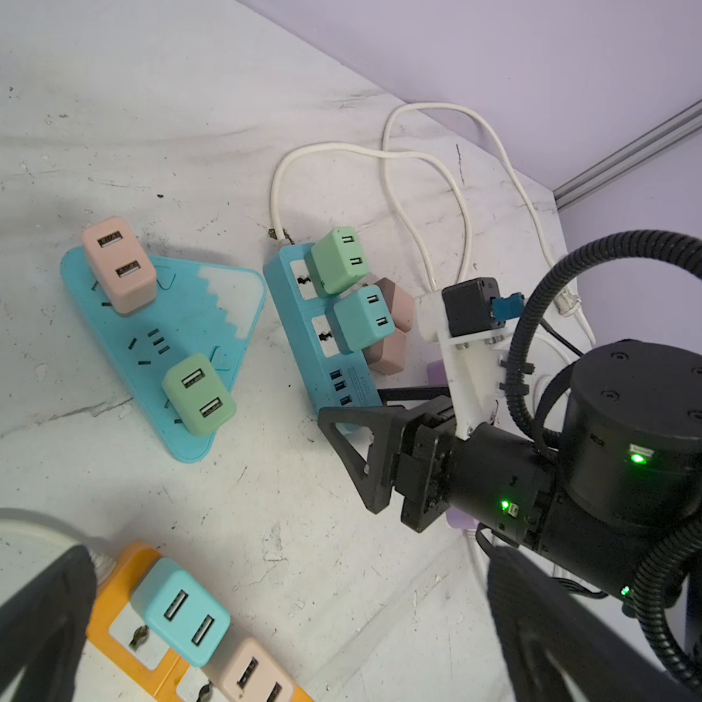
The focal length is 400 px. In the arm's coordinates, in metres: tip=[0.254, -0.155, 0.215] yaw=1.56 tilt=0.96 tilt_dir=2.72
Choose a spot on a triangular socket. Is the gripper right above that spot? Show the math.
Triangular socket: at (171, 340)
Going straight down, the gripper lands at: (147, 541)
Gap right in the image ~ -0.002 m
Gap up in the image ~ 0.114 m
Image right, in the arm's axes = (cos(yaw), sin(yaw)) = (cos(1.56), sin(1.56)) = (0.011, 1.000)
Image up, in the arm's axes = (-sin(yaw), cos(yaw)) = (-1.000, 0.011)
Move = gap right * image right + gap up * image up = -0.002 * (0.011, 1.000) + 0.114 * (-1.000, 0.011) = (-0.114, -0.001) m
Target = tip + move = (0.254, -0.155) + (-0.114, -0.001) = (0.140, -0.156) m
Distance to move = sqrt((-0.114)**2 + (-0.001)**2) = 0.114 m
Lined up (within 0.02 m)? 0.114 >= 0.02, so no
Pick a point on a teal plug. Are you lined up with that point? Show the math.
Teal plug: at (180, 610)
Going straight down, the gripper lands at: (147, 541)
Gap right in the image ~ 0.009 m
Gap up in the image ~ -0.027 m
Image right, in the arm's axes = (cos(yaw), sin(yaw)) = (cos(1.56), sin(1.56)) = (0.011, 1.000)
Image up, in the arm's axes = (-sin(yaw), cos(yaw)) = (-1.000, 0.011)
Move = gap right * image right + gap up * image up = 0.009 * (0.011, 1.000) + (-0.027) * (-1.000, 0.011) = (0.027, 0.009) m
Target = tip + move = (0.254, -0.155) + (0.027, 0.009) = (0.281, -0.146) m
Distance to move = sqrt(0.027**2 + 0.009**2) = 0.028 m
Lined up (within 0.02 m)? 0.028 >= 0.02, so no
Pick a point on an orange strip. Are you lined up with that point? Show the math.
Orange strip: at (110, 613)
Going straight down, the gripper lands at: (147, 541)
Gap right in the image ~ -0.016 m
Gap up in the image ~ -0.032 m
Image right, in the arm's axes = (cos(yaw), sin(yaw)) = (cos(1.56), sin(1.56)) = (0.011, 1.000)
Image up, in the arm's axes = (-sin(yaw), cos(yaw)) = (-1.000, 0.011)
Move = gap right * image right + gap up * image up = -0.016 * (0.011, 1.000) + (-0.032) * (-1.000, 0.011) = (0.032, -0.016) m
Target = tip + move = (0.254, -0.155) + (0.032, -0.016) = (0.286, -0.171) m
Distance to move = sqrt(0.032**2 + (-0.016)**2) = 0.036 m
Lined up (within 0.02 m)? 0.036 >= 0.02, so no
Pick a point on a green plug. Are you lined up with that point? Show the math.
Green plug: at (198, 395)
Going straight down, the gripper lands at: (147, 541)
Gap right in the image ~ 0.007 m
Gap up in the image ~ 0.070 m
Image right, in the arm's axes = (cos(yaw), sin(yaw)) = (cos(1.56), sin(1.56)) = (0.011, 1.000)
Image up, in the arm's axes = (-sin(yaw), cos(yaw)) = (-1.000, 0.011)
Move = gap right * image right + gap up * image up = 0.007 * (0.011, 1.000) + 0.070 * (-1.000, 0.011) = (-0.070, 0.008) m
Target = tip + move = (0.254, -0.155) + (-0.070, 0.008) = (0.184, -0.147) m
Distance to move = sqrt((-0.070)**2 + 0.008**2) = 0.070 m
Lined up (within 0.02 m)? 0.070 >= 0.02, so no
